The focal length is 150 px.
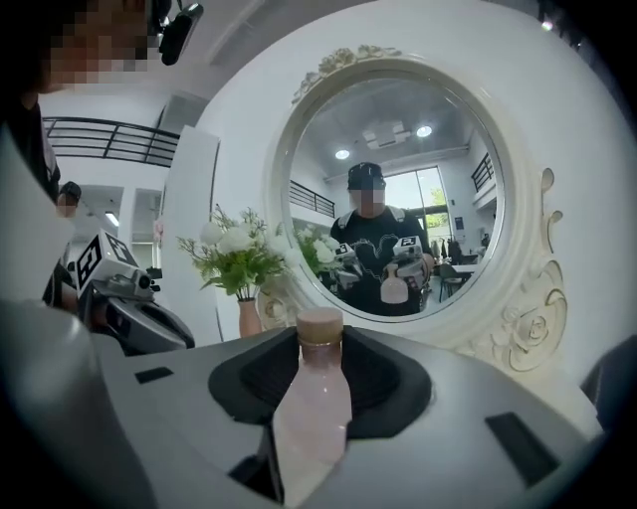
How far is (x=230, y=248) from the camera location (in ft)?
0.669

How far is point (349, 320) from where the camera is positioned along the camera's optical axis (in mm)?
251

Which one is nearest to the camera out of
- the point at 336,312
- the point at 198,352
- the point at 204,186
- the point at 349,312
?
the point at 198,352

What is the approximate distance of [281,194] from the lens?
368mm

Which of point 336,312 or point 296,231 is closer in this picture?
point 336,312

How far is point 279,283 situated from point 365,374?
0.982 feet

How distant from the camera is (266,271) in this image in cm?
29.6

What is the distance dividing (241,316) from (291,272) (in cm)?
16.4

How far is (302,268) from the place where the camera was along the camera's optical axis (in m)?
0.332

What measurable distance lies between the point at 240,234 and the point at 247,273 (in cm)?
10.4

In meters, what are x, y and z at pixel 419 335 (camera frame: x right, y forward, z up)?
(0.155, 0.189, -0.127)

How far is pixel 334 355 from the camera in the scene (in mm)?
94

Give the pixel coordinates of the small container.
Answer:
(316, 403)

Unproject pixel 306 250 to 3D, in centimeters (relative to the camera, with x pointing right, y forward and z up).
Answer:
(-3.2, 36.0, 0.8)

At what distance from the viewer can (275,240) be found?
273 mm

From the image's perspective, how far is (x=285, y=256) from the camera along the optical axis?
272 millimetres

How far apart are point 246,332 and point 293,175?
41.3 cm

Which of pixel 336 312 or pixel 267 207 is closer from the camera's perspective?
pixel 336 312
